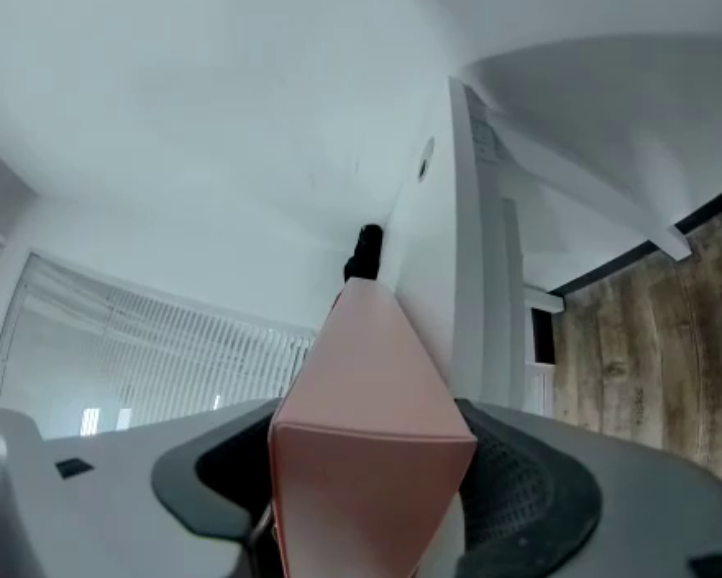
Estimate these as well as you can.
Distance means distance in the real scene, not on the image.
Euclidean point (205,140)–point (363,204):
40.0 cm
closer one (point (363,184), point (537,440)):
point (537,440)
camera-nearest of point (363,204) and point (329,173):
point (329,173)
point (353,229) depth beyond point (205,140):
24.3 cm
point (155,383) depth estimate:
65.8 cm
